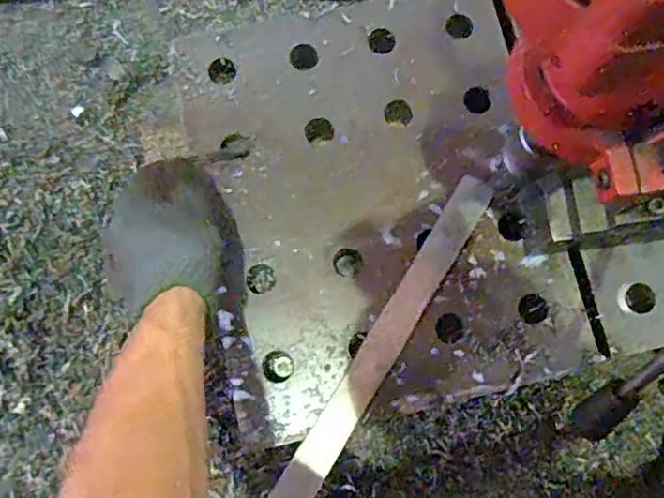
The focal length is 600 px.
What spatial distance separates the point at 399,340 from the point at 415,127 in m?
0.19

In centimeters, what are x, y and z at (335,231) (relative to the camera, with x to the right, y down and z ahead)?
(0.4, -1.6, 52.9)

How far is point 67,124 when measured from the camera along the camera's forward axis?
647 mm

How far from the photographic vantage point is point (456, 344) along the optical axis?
1.648 feet

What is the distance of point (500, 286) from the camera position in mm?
510

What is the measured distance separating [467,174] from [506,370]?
0.563ft

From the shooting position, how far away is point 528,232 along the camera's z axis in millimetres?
511

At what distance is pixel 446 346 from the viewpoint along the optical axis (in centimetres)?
50.3

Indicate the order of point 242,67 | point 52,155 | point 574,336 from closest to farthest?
1. point 574,336
2. point 242,67
3. point 52,155

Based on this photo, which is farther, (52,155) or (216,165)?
(52,155)

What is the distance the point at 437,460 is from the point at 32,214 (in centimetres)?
46.3

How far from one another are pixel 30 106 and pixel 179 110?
21.3 cm

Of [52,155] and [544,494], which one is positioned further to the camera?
[52,155]

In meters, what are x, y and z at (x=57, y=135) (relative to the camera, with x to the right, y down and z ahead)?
(-0.283, -0.118, 0.644)

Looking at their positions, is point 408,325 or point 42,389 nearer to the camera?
point 408,325

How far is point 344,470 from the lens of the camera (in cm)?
57.4

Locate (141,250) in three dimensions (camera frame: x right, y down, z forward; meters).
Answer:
(-0.162, 0.002, 0.527)

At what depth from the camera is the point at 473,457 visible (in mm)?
570

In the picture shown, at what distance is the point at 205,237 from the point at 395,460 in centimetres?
27.6

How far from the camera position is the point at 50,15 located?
674 millimetres

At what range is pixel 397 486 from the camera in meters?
0.58

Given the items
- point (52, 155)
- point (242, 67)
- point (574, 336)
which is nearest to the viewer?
point (574, 336)
